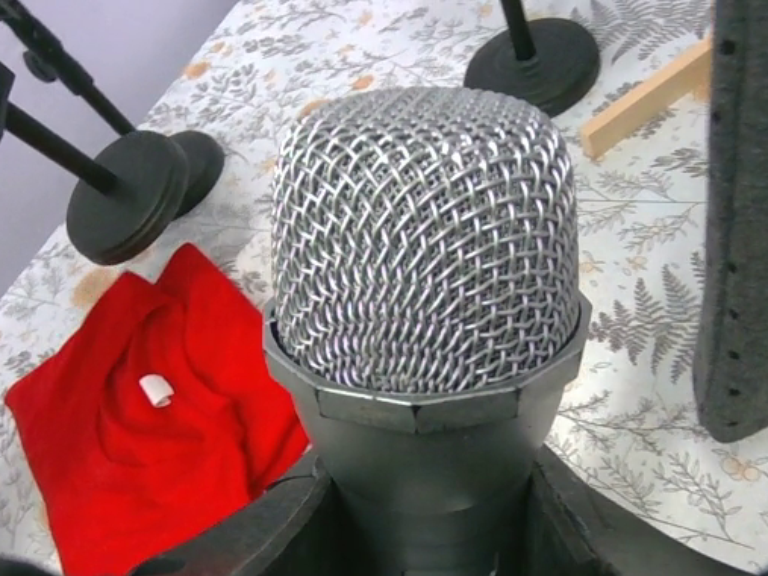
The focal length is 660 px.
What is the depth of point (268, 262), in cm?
53.9
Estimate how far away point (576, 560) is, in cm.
7.7
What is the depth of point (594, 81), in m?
0.51
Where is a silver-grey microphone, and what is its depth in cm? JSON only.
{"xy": [424, 335], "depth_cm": 8.5}
